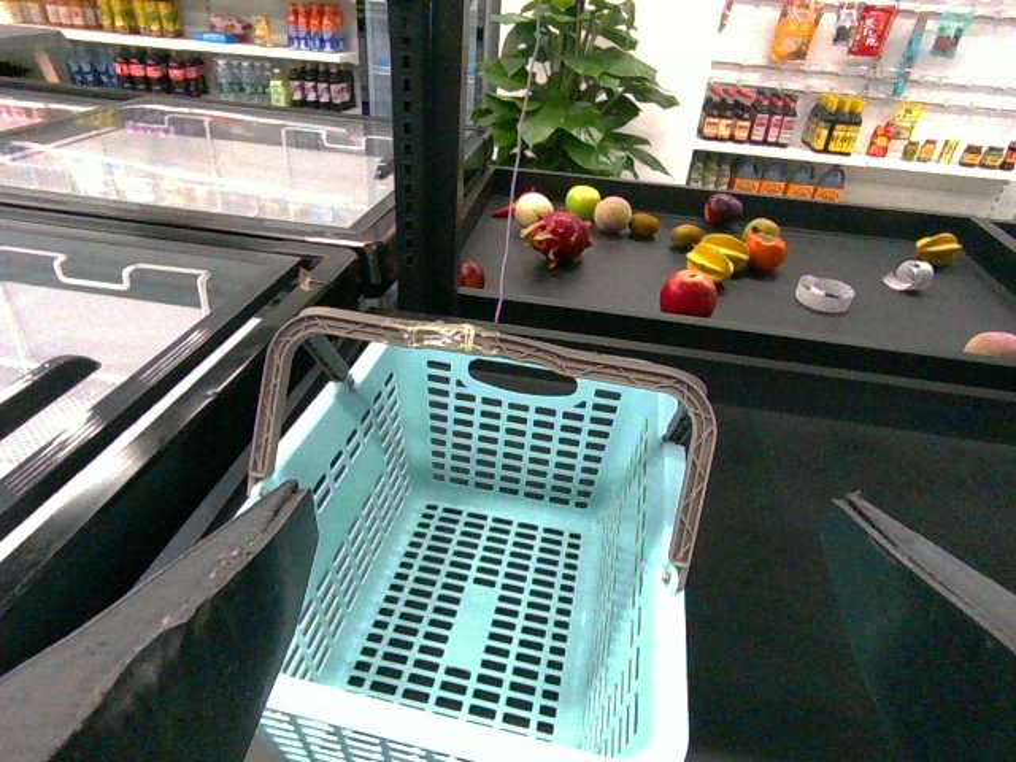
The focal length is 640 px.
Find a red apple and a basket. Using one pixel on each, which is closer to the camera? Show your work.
Red apple: at (689, 292), depth ≈ 107.2 cm
Basket: at (492, 615), depth ≈ 57.9 cm
Compare the depths: 57.9 < 107.2
Closer: basket
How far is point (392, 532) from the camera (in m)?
0.64
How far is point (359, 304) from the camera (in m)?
0.92
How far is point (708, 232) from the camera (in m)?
1.51
